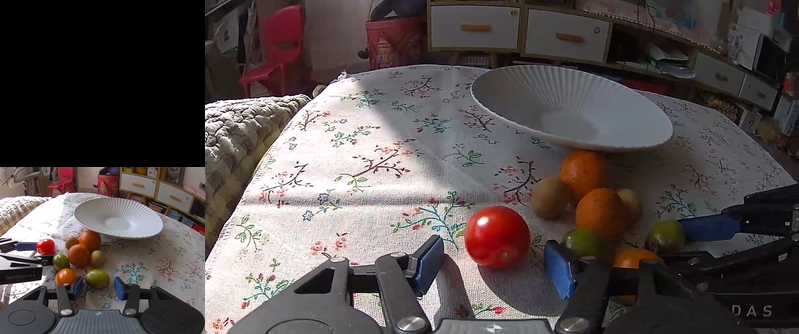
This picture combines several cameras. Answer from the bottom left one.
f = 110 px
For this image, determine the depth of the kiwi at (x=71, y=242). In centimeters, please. Approx. 19.3 cm.
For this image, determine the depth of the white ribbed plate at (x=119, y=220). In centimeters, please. Approx. 27.9 cm.
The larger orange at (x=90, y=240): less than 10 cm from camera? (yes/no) No.
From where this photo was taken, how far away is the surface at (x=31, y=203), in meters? Approx. 0.340 m.
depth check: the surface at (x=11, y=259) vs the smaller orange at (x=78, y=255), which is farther The smaller orange at (x=78, y=255).
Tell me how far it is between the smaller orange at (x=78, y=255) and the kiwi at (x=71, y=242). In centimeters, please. Approx. 3.9 cm.
